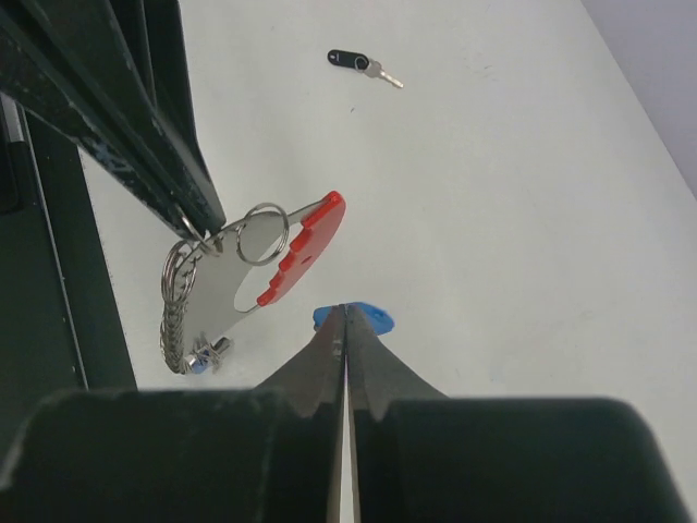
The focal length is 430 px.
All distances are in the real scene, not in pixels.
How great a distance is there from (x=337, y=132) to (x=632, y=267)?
0.382 m

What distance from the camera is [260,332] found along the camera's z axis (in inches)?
14.59

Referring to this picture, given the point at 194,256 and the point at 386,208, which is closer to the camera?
the point at 194,256

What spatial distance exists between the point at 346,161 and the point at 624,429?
432mm

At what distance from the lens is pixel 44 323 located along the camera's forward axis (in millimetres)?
329

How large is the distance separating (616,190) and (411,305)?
331mm

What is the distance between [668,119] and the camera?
1.862 ft

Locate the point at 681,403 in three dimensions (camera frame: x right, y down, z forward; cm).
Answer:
(36.4, 15.0, 46.2)

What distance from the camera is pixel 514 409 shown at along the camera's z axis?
33mm

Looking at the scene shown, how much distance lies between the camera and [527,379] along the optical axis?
1.391 ft

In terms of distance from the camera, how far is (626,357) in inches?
18.21

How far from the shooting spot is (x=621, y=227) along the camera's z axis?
1.694 ft

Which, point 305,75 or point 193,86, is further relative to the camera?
point 305,75

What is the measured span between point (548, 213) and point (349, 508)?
1.527ft

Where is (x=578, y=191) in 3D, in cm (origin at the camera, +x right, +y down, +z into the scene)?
(28.0, -9.3, 51.7)

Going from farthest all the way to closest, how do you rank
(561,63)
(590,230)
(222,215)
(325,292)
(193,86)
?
(561,63) > (590,230) > (193,86) > (325,292) > (222,215)

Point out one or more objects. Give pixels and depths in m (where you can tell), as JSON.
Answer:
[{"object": "table", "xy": [524, 218], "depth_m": 0.483}, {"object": "thin silver split ring", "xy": [263, 231]}]

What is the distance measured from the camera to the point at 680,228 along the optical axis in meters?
0.541
